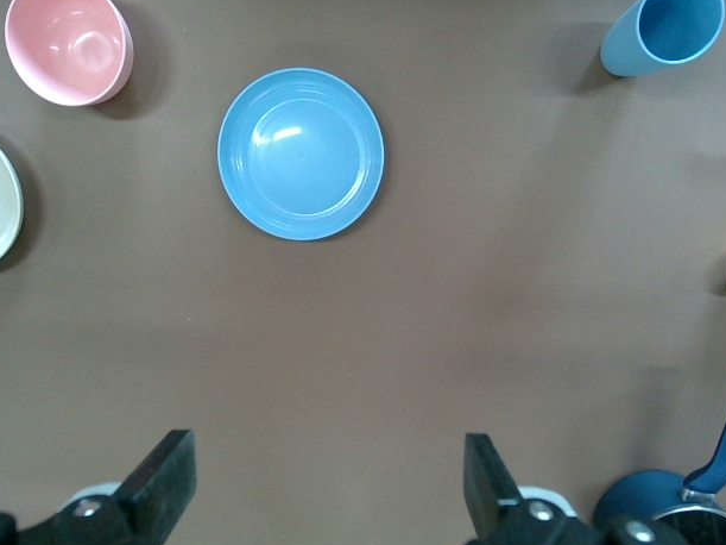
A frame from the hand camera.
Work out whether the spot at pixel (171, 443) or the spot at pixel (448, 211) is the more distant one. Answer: the spot at pixel (448, 211)
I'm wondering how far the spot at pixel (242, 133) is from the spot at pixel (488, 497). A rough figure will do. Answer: about 52 cm
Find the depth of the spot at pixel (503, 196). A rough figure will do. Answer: about 56 cm
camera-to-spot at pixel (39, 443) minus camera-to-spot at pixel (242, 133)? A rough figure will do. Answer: about 10 cm
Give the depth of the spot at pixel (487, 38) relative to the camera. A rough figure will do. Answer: about 53 cm
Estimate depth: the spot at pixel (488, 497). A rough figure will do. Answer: about 12 cm
